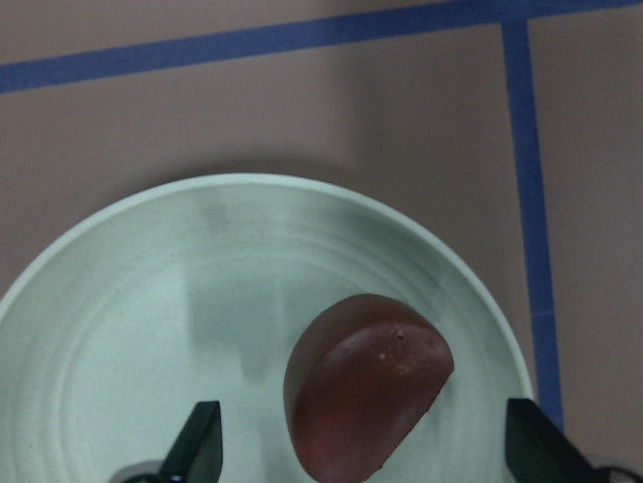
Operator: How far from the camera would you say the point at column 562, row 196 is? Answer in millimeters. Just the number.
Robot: 180
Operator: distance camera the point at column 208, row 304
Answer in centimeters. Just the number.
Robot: 17.5
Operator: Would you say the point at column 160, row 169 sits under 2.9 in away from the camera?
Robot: No
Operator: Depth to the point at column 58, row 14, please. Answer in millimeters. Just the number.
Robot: 165
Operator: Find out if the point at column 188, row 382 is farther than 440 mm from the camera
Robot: No
